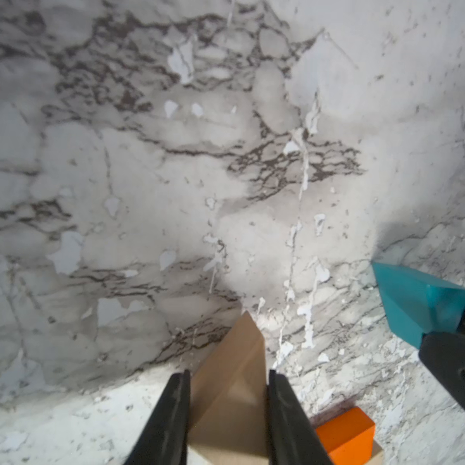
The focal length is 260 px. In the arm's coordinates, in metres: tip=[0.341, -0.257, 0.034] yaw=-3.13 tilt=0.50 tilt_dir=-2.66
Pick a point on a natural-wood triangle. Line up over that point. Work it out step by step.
Natural-wood triangle: pixel (233, 373)
Where the gripper would land: (222, 384)
Gap right in the picture ≈ -0.001 m
Gap up in the picture ≈ 0.013 m
Picture right, in the arm's axes = (cos(yaw), sin(yaw)) = (cos(-3.13), sin(-3.13)) = (-1.000, -0.012)
Picture up, in the arm's axes = (-sin(yaw), cos(yaw)) = (0.012, -1.000)
Move = gap right × picture right + gap up × picture up = -0.001 × (-1.000, -0.012) + 0.013 × (0.012, -1.000) = (0.001, -0.013) m
Goal = tip + move = (0.341, -0.257) + (0.001, -0.013) = (0.342, -0.270) m
Length of the move = √(0.001² + (-0.013)²) = 0.013 m
Lined up already (within 0.02 m)? 0.013 < 0.02, so yes
